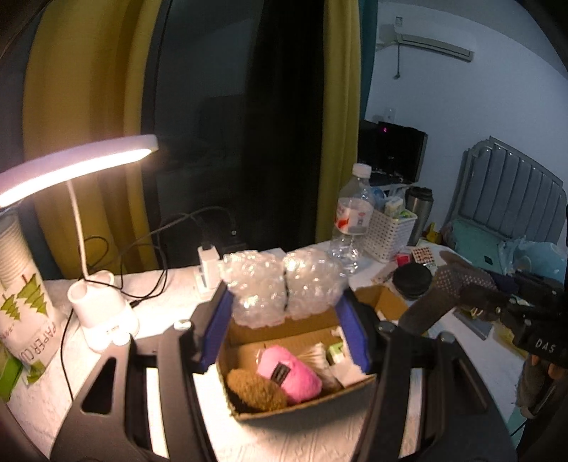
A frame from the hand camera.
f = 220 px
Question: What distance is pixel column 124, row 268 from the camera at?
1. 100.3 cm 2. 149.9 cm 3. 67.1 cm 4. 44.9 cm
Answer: 4.

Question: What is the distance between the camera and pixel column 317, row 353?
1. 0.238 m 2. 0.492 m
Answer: 1.

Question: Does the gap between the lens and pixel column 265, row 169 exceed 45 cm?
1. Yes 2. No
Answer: 1.

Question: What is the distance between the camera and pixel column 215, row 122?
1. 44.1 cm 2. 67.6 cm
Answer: 2.

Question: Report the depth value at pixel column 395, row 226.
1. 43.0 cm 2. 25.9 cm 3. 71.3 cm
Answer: 1.

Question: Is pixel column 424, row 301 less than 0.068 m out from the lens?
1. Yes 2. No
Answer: 2.

